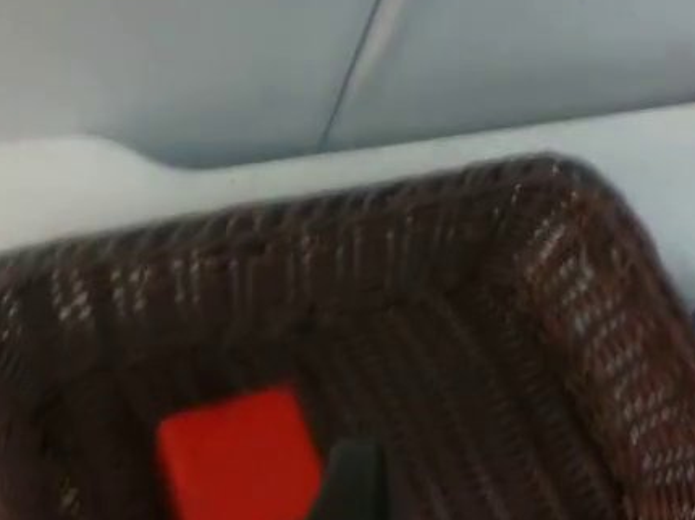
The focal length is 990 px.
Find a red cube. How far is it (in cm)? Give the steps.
Position in the image: (238, 457)
Endpoints: (173, 497), (317, 454)
Size in pixels = sqrt((317 - 173)^2 + (497 - 454)^2) = 150 px
Physical size: about 5.2 cm
Distance from the camera = focal length * physical size / size in pixels = 990 * 5.2 / 150 = 34.3 cm
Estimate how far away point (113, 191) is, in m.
0.46
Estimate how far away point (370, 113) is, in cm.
53.7
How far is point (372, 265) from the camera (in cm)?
42.7
